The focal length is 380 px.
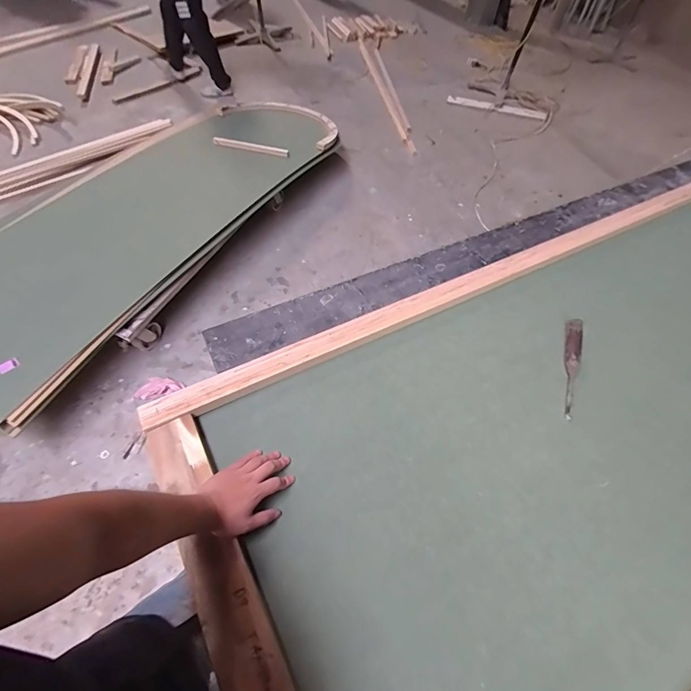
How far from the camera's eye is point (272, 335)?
820 mm

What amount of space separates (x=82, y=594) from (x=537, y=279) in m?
1.544

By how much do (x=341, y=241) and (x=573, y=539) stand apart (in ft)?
5.658

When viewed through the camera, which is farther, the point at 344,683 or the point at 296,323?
the point at 296,323

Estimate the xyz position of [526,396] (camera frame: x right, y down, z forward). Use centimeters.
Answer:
(35.5, 9.9, 75.3)

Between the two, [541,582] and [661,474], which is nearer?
[541,582]

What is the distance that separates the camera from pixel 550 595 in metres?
0.563

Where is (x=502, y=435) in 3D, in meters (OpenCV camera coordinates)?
(0.288, 0.165, 0.703)

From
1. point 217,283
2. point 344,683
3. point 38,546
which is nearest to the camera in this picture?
point 38,546

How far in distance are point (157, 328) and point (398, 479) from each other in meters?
1.365

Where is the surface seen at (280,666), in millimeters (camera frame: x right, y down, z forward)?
(-85, 416, 499)

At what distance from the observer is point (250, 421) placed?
0.704 meters

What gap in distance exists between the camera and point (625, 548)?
0.597 metres

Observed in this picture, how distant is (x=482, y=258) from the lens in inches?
39.18

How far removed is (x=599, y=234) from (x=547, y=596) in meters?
0.883

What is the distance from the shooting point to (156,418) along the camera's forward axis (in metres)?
0.667

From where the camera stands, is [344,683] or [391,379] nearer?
[344,683]

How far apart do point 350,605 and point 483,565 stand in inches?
8.22

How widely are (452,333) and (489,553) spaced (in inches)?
16.55

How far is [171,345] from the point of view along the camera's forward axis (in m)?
1.664

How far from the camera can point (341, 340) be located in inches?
31.00

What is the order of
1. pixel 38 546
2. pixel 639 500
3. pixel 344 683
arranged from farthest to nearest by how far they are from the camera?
1. pixel 639 500
2. pixel 344 683
3. pixel 38 546

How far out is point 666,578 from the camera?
1.895 ft
